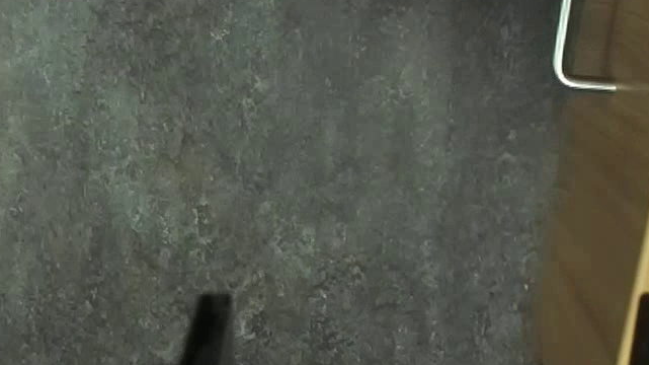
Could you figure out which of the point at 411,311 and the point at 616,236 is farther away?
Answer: the point at 411,311
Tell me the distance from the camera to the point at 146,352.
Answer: 4.5 ft
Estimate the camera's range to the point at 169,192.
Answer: 4.2 ft
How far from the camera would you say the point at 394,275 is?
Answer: 4.2 ft
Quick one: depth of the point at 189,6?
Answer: 3.9 ft
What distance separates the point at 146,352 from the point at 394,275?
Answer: 1.6 ft
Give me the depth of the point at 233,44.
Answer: 3.9 ft
